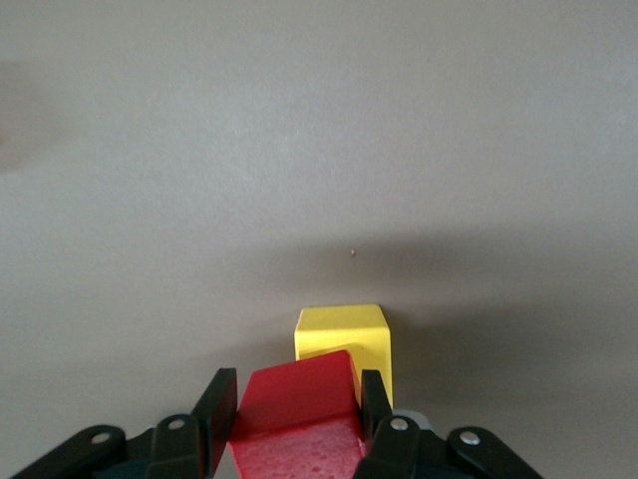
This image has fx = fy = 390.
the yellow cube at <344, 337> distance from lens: 200 mm
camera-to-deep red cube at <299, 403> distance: 152 mm
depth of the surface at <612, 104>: 225 mm
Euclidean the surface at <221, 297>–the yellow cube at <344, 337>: 91 mm
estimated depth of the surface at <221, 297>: 248 mm
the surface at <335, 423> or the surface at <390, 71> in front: The surface at <335, 423>
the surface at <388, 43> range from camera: 224 mm
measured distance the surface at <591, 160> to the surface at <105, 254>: 307 mm
